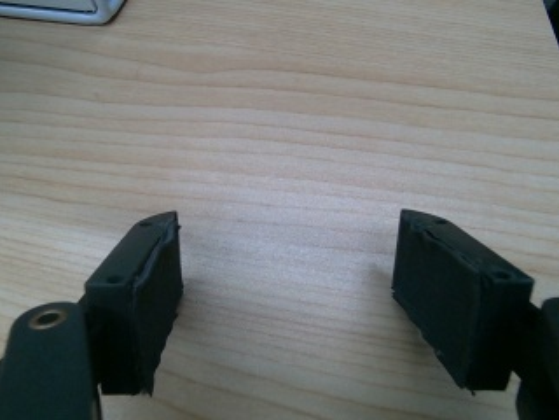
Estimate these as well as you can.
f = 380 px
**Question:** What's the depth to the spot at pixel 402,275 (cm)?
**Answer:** roughly 9.0cm

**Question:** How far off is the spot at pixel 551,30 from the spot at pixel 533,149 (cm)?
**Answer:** roughly 7.6cm

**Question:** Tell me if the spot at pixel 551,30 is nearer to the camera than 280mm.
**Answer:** yes

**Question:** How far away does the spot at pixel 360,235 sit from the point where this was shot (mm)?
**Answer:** roughly 117mm

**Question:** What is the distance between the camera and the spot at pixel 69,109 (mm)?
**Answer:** roughly 137mm

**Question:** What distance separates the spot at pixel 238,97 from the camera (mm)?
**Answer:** roughly 145mm

